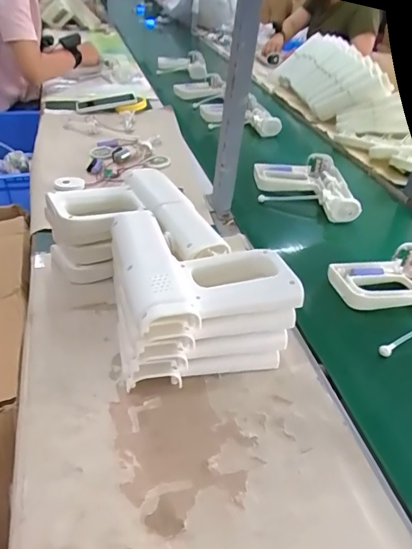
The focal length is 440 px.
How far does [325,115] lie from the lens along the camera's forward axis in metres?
1.292

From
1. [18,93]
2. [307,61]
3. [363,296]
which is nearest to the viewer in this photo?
[363,296]

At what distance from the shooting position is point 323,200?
86.7 centimetres

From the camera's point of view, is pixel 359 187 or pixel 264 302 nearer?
pixel 264 302

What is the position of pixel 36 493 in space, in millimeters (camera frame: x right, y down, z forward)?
(-153, 199, 399)

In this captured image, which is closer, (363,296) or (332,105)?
(363,296)

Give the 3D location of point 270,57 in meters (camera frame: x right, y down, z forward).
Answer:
(0.265, -0.900, 1.829)

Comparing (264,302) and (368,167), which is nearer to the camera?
(264,302)

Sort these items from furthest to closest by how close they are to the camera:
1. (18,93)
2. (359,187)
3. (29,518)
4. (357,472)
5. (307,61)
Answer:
(307,61) → (18,93) → (359,187) → (357,472) → (29,518)

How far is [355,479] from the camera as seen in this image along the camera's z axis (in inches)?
16.68

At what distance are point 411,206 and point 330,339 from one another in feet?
1.445

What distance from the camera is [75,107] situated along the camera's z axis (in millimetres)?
1264

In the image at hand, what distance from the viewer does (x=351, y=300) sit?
64.8 centimetres

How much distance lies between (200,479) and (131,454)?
7.2cm

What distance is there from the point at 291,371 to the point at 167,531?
0.734 ft

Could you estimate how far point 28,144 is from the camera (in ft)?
3.974

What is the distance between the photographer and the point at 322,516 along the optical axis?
39.8cm

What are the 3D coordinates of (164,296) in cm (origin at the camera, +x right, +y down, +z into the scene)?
(-4.2, 2.2, 44.1)

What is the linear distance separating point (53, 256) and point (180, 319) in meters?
0.277

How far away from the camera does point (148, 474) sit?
1.386 feet

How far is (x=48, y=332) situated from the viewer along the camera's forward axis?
0.564 meters

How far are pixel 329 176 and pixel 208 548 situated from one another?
2.487 feet

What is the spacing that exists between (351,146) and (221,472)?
3.096 feet
